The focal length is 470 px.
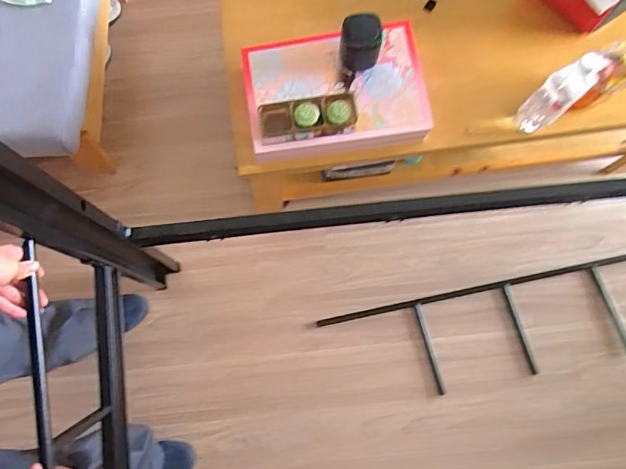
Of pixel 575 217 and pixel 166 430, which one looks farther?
pixel 575 217

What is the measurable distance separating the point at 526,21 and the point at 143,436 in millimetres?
1358

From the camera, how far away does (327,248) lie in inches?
57.36

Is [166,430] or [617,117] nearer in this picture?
[617,117]

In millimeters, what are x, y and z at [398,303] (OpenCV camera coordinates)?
(243, 198, 1429)

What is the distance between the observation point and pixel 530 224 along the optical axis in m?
1.525

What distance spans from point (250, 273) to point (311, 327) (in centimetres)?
23.6

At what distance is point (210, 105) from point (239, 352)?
0.818 m

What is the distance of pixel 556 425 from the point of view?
136.9cm

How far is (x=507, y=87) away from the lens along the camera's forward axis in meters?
1.107

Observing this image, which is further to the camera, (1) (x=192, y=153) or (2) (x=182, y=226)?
(1) (x=192, y=153)

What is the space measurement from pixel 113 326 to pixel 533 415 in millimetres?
1118

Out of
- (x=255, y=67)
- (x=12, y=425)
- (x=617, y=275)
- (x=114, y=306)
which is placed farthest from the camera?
(x=617, y=275)

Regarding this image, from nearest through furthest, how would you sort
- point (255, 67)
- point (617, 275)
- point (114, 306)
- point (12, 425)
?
point (114, 306) < point (255, 67) < point (12, 425) < point (617, 275)

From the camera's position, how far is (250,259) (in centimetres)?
144.0

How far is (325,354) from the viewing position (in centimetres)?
137.8

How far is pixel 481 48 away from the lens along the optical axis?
113.5 centimetres

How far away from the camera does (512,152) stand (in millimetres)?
1380

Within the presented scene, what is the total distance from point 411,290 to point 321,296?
0.264 metres

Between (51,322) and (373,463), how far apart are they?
906mm

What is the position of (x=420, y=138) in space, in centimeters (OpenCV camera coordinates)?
(22.7, -20.9, 103.4)

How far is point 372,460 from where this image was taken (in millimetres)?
1337

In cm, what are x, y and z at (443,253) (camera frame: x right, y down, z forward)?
(38.7, 5.4, 148.5)
